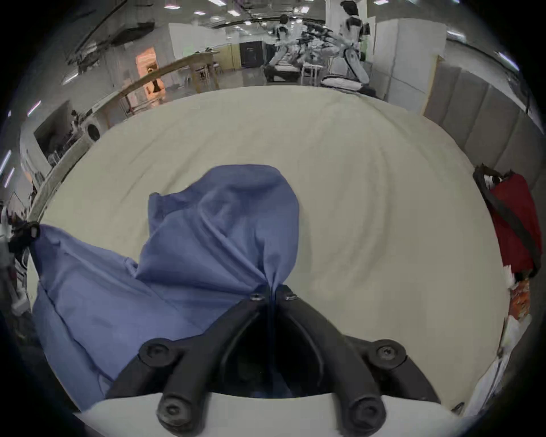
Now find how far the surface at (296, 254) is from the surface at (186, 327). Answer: Straight line: 0.145 m.
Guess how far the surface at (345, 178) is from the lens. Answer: 0.182 m, roughly.
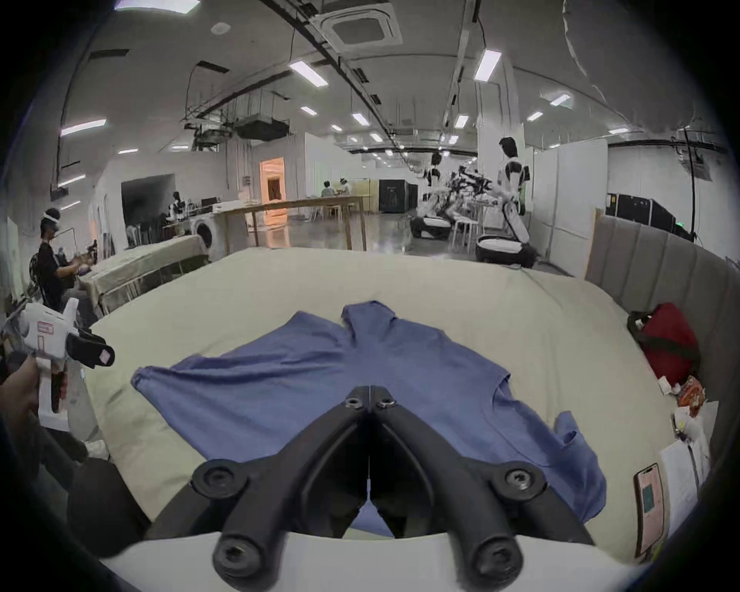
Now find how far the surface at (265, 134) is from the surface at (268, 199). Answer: Straight line: 2.360 m.
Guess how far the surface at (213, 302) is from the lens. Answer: 0.585 m, roughly.
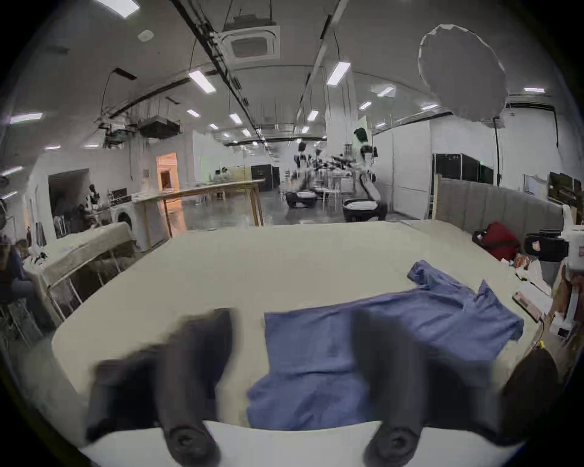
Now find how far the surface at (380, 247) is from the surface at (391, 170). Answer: Straight line: 3.183 m.
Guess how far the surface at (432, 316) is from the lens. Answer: 0.304 m, roughly.
